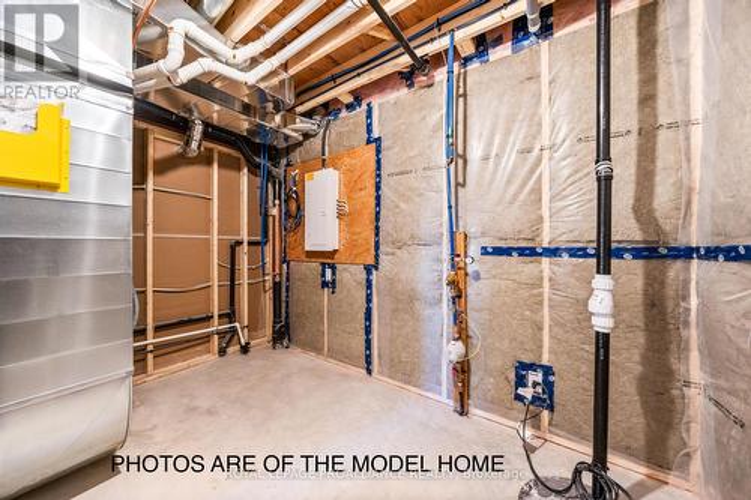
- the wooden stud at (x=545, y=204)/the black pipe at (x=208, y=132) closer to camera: wooden stud
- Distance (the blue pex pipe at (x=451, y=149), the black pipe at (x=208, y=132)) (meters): 2.2
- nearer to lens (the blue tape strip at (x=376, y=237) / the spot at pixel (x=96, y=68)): spot at pixel (x=96, y=68)
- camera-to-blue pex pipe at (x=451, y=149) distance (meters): 2.5
